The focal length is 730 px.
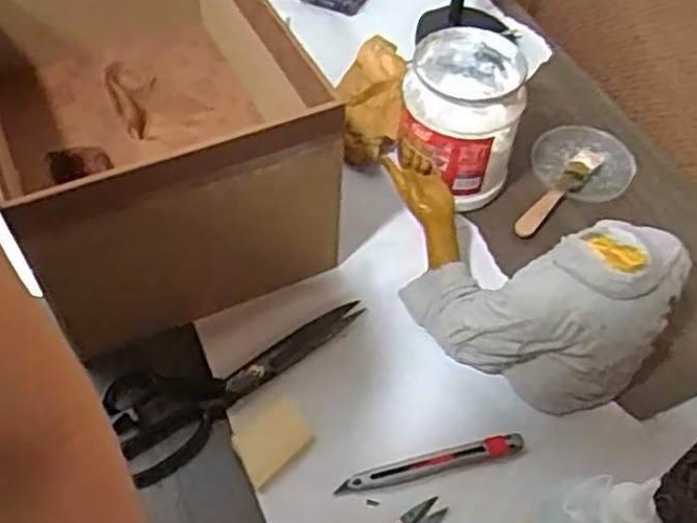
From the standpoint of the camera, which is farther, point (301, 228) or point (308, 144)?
point (301, 228)

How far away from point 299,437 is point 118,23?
44.5 centimetres

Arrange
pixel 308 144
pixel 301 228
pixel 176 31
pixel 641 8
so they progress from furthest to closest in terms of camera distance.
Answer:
pixel 641 8 > pixel 176 31 > pixel 301 228 > pixel 308 144

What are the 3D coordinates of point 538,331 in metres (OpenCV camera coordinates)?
(0.140, 0.051, 0.545)

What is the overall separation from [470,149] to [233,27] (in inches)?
10.44

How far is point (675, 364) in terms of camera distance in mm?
665

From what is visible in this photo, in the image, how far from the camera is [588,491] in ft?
1.387

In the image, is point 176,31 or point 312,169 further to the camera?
point 176,31

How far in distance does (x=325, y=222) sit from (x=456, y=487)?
0.241 m

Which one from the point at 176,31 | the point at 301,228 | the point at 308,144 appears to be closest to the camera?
the point at 308,144

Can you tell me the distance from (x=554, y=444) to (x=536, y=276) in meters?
0.143

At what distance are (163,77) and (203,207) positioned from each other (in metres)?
0.278

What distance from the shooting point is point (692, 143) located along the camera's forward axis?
792 millimetres

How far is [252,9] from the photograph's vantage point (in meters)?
0.617

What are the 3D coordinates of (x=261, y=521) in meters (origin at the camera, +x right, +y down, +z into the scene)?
(-0.066, 0.197, 0.548)

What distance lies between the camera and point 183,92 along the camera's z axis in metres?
0.746

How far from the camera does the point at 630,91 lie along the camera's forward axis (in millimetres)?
836

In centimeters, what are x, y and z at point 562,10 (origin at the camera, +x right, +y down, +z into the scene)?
(25.7, -30.1, 89.6)

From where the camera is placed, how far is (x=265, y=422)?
587 mm

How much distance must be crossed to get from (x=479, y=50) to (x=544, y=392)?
31.5cm

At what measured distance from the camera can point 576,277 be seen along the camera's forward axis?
53.0 cm

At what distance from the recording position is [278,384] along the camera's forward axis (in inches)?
23.79

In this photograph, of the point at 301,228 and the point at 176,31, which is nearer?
the point at 301,228
